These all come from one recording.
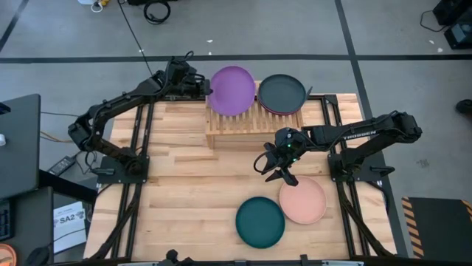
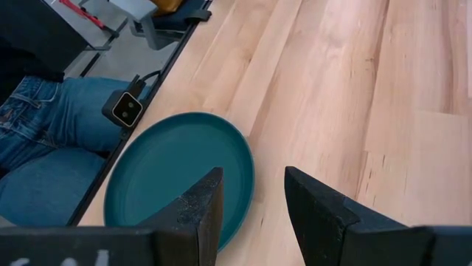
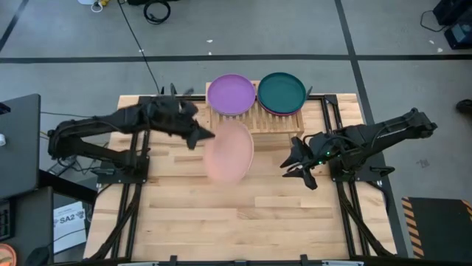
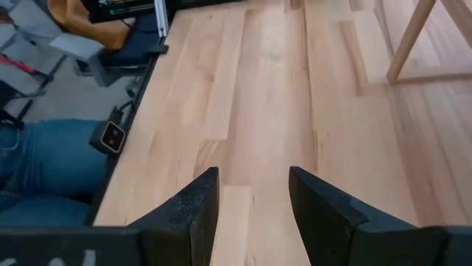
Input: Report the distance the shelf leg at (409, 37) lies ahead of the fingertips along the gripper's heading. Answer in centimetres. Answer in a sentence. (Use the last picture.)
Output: In the gripper's forward direction, the gap from the tips to the shelf leg at (409, 37) measures 25.5 cm.
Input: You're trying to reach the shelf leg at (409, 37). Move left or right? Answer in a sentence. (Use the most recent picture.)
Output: In the photo, the shelf leg at (409, 37) is found to the right of the gripper.
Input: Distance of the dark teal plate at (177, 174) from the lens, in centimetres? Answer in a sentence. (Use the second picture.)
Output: The distance from the camera to the dark teal plate at (177, 174) is 31.8 cm.
